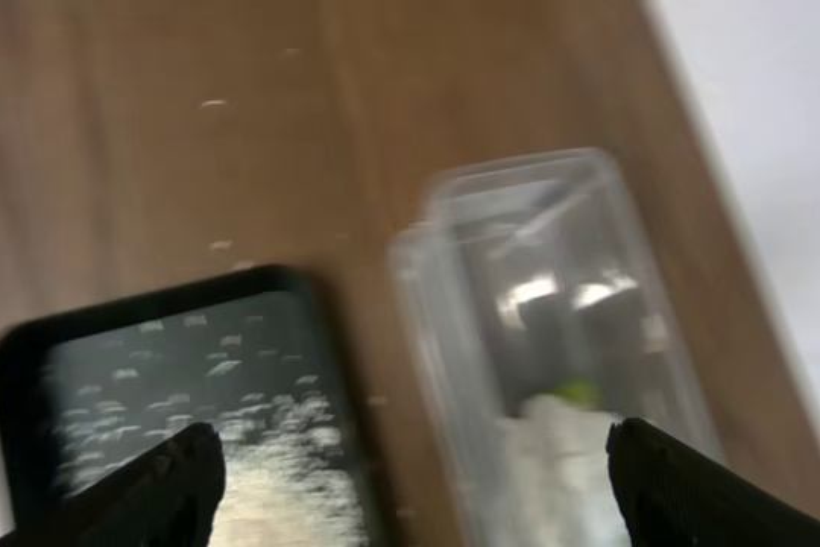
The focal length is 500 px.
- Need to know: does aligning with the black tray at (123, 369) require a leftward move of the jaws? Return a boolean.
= True
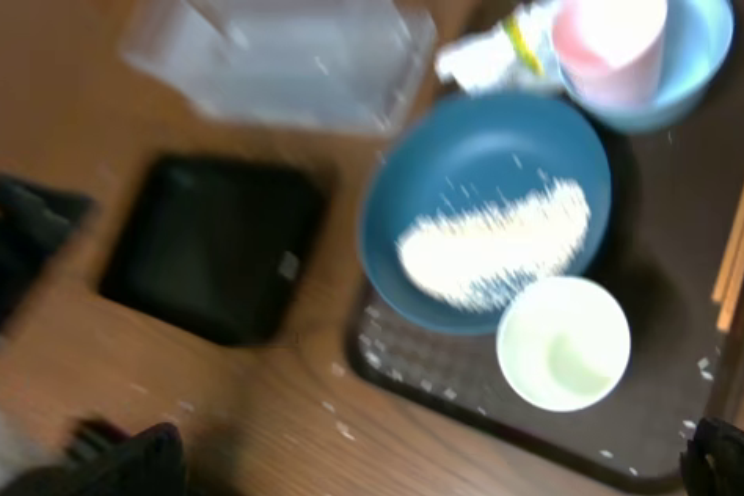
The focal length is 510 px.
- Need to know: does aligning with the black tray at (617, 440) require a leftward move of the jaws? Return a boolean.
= False
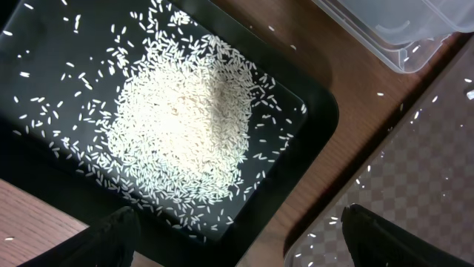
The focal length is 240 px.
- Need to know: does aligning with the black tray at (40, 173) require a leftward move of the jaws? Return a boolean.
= True
